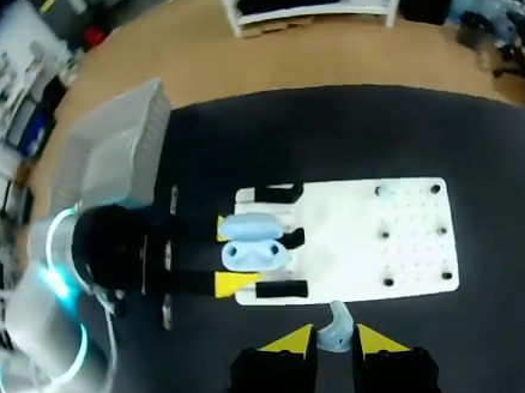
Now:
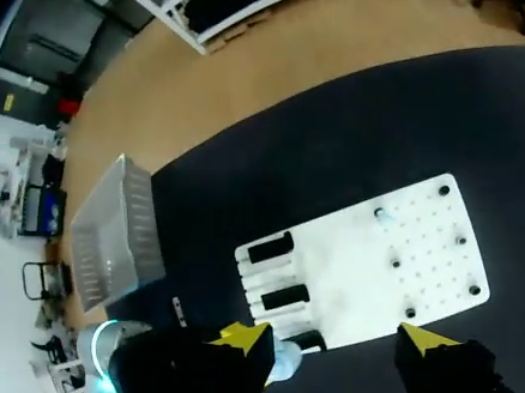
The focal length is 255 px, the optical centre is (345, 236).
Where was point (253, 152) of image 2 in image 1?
[281, 116]
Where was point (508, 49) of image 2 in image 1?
[511, 107]
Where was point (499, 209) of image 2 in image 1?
[476, 217]
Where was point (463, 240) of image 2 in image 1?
[443, 230]
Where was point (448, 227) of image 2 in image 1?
[433, 218]
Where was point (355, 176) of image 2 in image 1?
[365, 159]
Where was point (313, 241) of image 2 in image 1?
[314, 199]
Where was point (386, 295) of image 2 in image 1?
[370, 261]
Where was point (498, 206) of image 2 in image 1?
[475, 215]
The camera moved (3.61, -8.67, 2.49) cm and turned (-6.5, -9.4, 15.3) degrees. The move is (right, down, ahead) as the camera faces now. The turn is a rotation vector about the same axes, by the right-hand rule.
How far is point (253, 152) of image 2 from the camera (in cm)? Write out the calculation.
Match in image 1: (281, 116)
Lens distortion: too large to triangulate
Depth ≈ 33.4 cm
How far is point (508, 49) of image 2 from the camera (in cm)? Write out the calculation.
Match in image 1: (511, 107)
Lens distortion: too large to triangulate
Depth ≈ 26.9 cm
